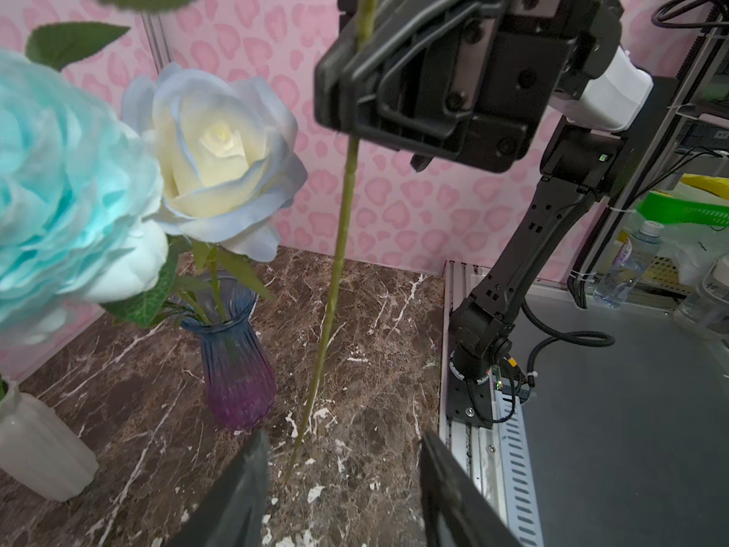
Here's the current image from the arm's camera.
Of the statements the light blue peony seen at 10,189 is nearer or the white vase seen at 33,450 is nearer, regarding closeness to the lens, which one holds?
The light blue peony is nearer
If you swept your gaze across the photo from one side edge to the other, which edge, right or left, should you start from to reach the light blue peony seen at 10,189 as early as possible?
Left
If you slide a card upward over the picture from the bottom, which of the white vase seen at 33,450 or the light blue peony seen at 10,189 disappears sooner?
The white vase
By the rule that equal-sized things look smaller with distance, which of two equal-sized objects at these positions would seem smallest, the light blue peony seen at 10,189 or the white vase seen at 33,450?
The white vase
